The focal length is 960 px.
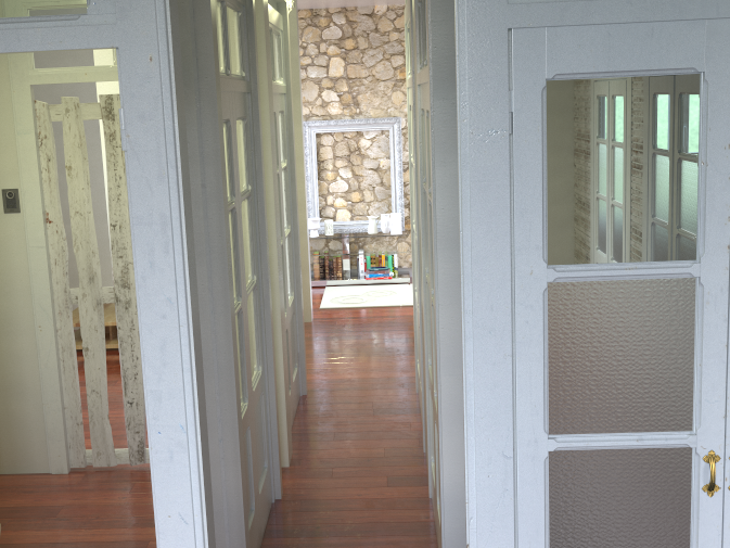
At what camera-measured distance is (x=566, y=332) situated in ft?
7.80

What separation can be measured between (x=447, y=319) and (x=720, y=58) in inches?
62.3

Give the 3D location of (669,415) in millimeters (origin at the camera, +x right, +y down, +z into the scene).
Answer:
(756, 350, 2411)

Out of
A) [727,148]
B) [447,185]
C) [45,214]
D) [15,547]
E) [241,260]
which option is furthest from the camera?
[45,214]

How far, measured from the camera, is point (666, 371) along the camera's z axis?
7.84ft

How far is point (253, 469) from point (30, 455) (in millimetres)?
1810

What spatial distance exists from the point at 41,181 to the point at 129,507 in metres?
1.81

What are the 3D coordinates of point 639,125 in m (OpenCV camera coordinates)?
(0.65, -0.35, 2.28)

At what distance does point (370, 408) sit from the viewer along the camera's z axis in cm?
639

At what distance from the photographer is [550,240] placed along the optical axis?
7.66 ft

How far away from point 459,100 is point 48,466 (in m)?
4.07

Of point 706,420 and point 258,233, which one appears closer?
point 706,420

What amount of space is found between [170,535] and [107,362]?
5532 mm

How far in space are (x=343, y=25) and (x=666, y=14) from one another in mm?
8518

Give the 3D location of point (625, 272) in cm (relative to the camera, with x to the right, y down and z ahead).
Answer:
(63, 0, 233)

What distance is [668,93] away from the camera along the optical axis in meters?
2.27

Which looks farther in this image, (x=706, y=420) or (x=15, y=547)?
(x=15, y=547)

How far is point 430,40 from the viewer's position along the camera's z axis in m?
3.43

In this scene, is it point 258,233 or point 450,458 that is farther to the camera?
point 258,233

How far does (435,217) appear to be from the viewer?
3.54 metres

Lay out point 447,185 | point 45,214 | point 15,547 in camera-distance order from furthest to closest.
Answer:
point 45,214
point 15,547
point 447,185

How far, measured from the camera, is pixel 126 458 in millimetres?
5487

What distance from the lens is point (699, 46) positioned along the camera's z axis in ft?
7.32
